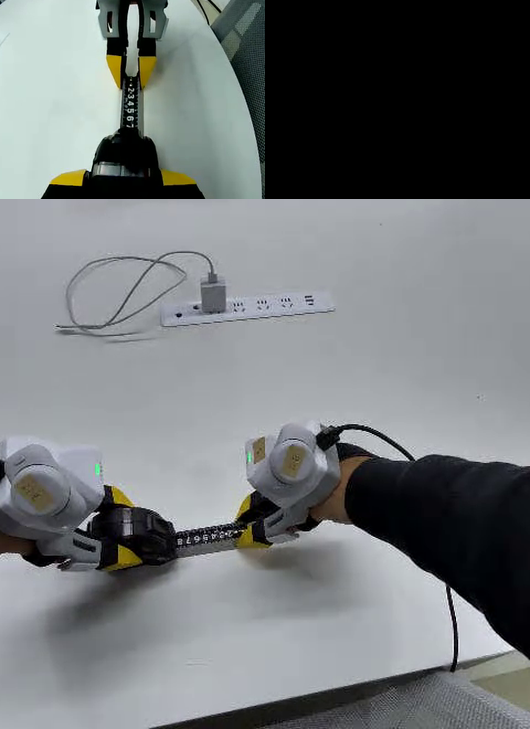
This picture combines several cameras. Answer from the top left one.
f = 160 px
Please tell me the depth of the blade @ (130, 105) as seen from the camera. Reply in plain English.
Relative to the camera, the blade @ (130, 105) sits at a depth of 19.3 cm.
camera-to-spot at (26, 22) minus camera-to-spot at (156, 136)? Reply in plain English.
How much farther the spot at (26, 22) is than the spot at (156, 136) from the camera: 19.0 cm.
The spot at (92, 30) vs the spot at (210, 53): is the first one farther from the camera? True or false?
true
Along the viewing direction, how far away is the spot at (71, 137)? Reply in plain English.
The range from the camera to the spot at (71, 137) is 18.2 cm.
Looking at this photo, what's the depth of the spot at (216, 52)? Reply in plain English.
The distance between the lens and the spot at (216, 52) is 26.0 cm.
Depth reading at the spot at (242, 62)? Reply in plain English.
Seen from the camera, the spot at (242, 62) lies at a depth of 24.9 cm.
